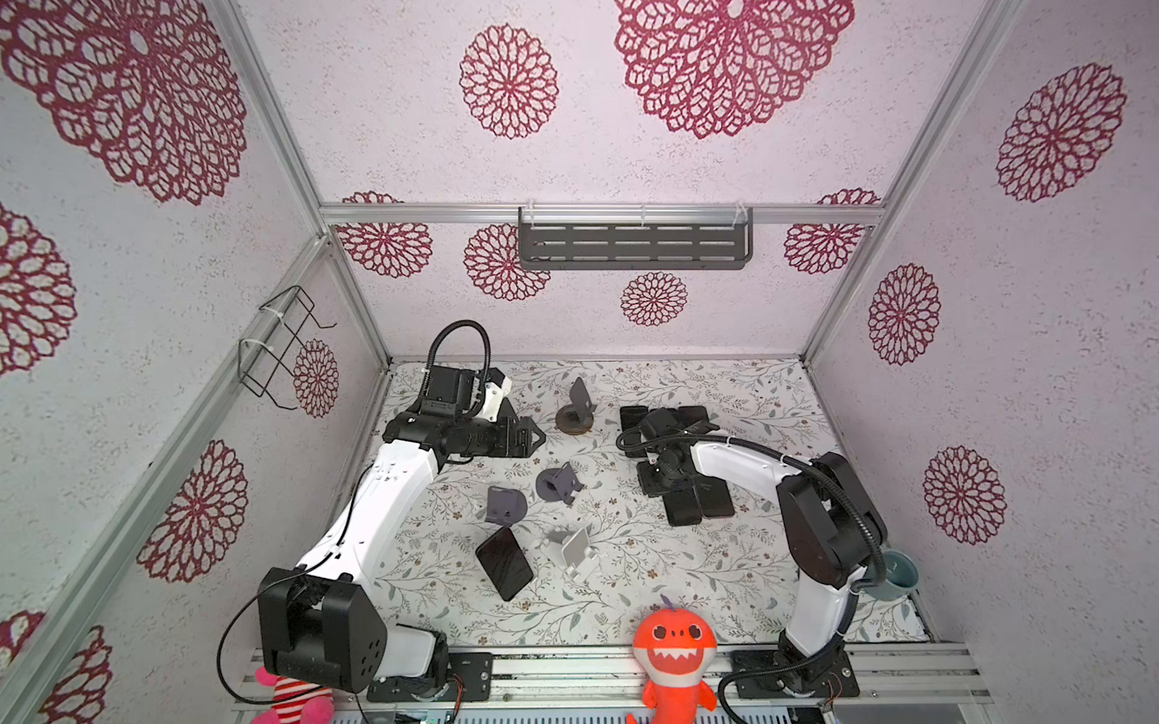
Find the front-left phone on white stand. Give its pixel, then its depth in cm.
(503, 562), 104.1 cm
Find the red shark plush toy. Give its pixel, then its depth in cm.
(675, 647), 70.7 cm
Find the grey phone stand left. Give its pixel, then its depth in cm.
(506, 507), 90.6 cm
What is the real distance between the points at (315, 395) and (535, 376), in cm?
51.5
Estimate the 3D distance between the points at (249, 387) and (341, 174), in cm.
47.2
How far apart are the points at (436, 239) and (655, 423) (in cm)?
64.8
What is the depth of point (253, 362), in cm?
73.3
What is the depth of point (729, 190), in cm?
93.2
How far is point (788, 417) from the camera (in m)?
1.12
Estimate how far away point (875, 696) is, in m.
0.74
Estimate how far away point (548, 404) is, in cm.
114.5
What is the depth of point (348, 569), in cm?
42.6
